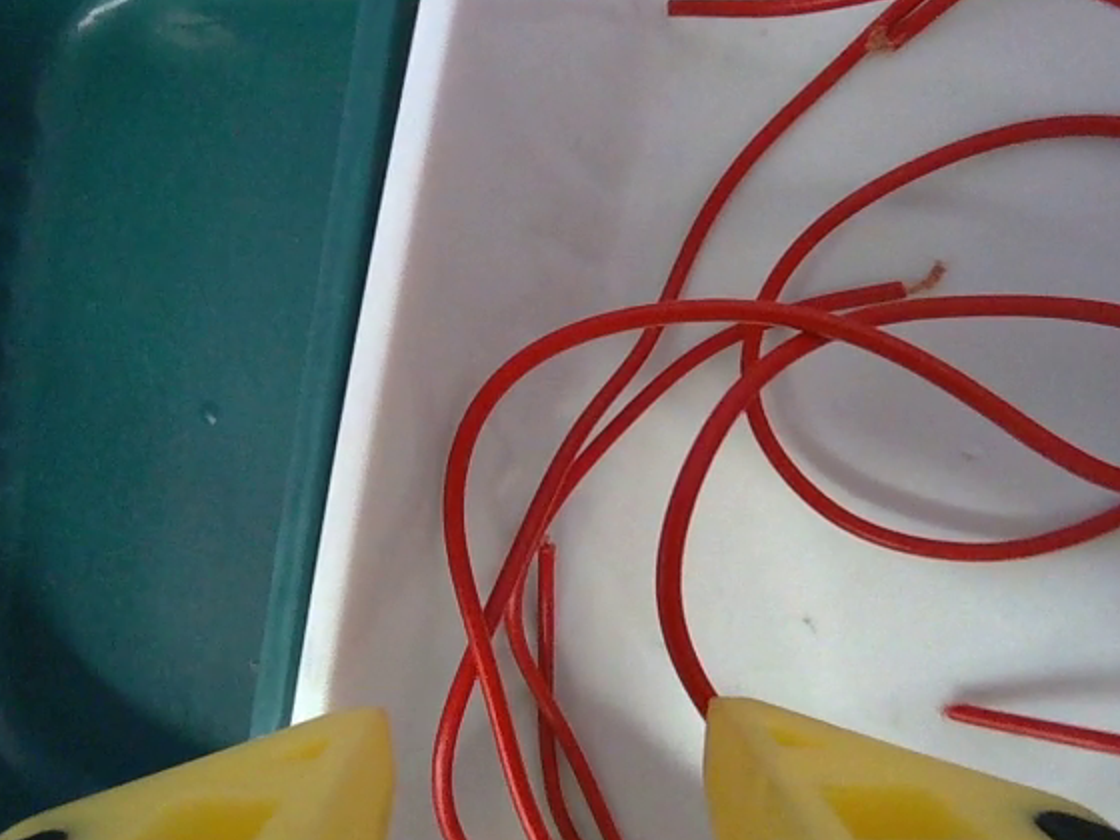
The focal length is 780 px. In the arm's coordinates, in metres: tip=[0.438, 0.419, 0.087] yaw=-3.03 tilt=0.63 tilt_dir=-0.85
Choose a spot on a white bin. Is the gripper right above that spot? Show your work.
White bin: pixel (549, 135)
Where the gripper would land: (668, 643)
Error right in the picture ~ -0.008 m
Error up in the picture ~ 0.085 m
Picture right, in the arm's axes = (cos(yaw), sin(yaw)) = (cos(-3.03), sin(-3.03)) = (-0.994, -0.111)
Picture up, in the arm's axes = (-sin(yaw), cos(yaw)) = (0.111, -0.994)
Move = error right * picture right + error up * picture up = -0.008 * (-0.994, -0.111) + 0.085 * (0.111, -0.994) = (0.017, -0.084) m
New position = tip + move = (0.438, 0.419) + (0.017, -0.084) = (0.455, 0.335) m
Distance to move = sqrt(0.017**2 + (-0.084)**2) = 0.086 m
Lined up (within 0.02 m)? 0.086 >= 0.02, so no
